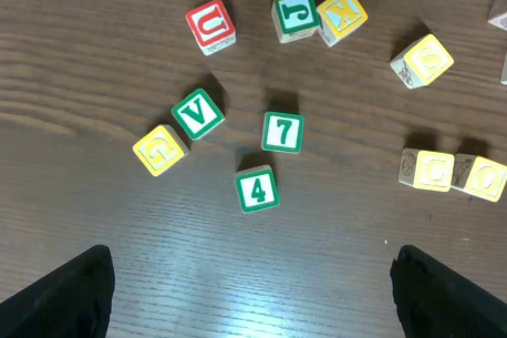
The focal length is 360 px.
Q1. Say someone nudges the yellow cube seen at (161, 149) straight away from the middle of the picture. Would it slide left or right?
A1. left

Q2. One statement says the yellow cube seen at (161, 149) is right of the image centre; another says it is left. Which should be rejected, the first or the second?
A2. the first

